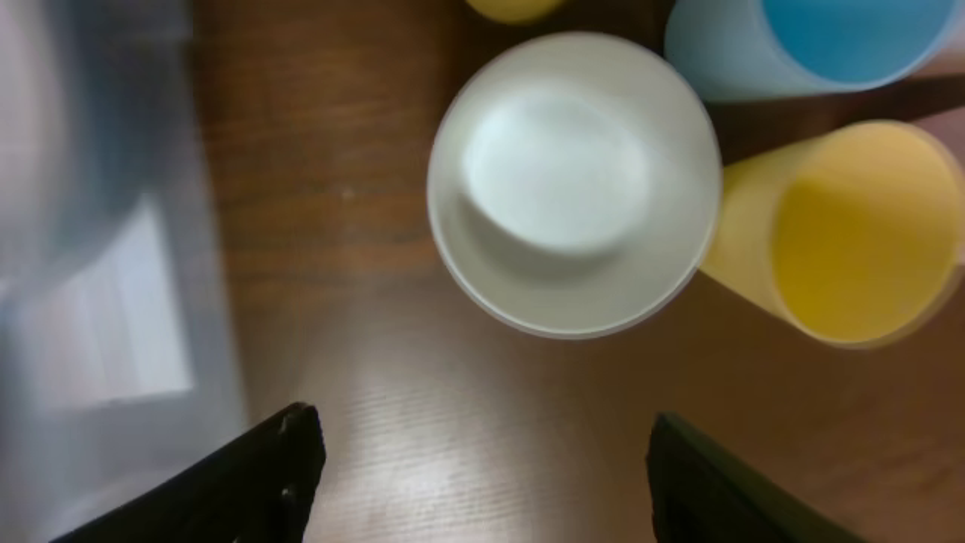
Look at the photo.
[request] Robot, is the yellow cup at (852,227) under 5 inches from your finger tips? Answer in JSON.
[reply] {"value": false}
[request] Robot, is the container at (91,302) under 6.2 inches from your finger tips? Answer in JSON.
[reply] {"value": false}
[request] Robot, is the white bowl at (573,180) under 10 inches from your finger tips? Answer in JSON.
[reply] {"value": true}
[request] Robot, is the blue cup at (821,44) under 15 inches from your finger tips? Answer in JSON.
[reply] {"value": true}
